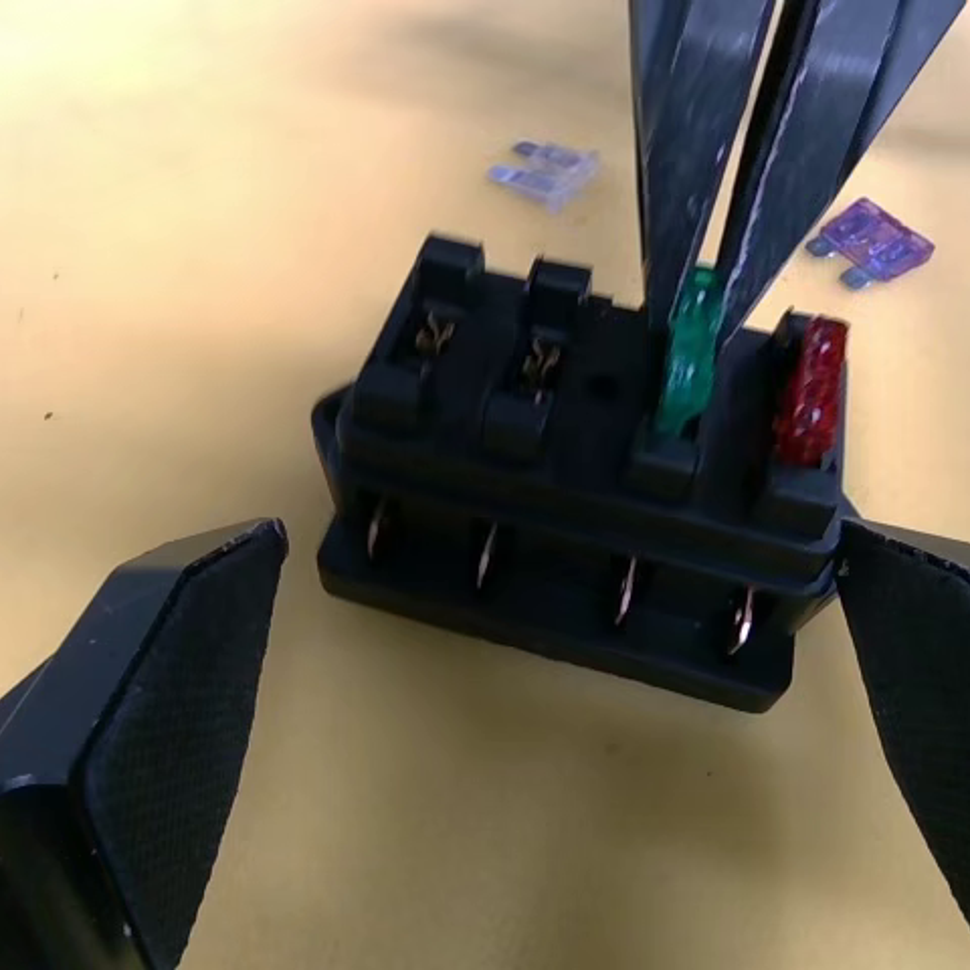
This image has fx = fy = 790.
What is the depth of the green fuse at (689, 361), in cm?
9.9
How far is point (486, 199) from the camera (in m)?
0.169
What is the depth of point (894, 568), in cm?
8.6
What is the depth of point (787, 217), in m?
0.088
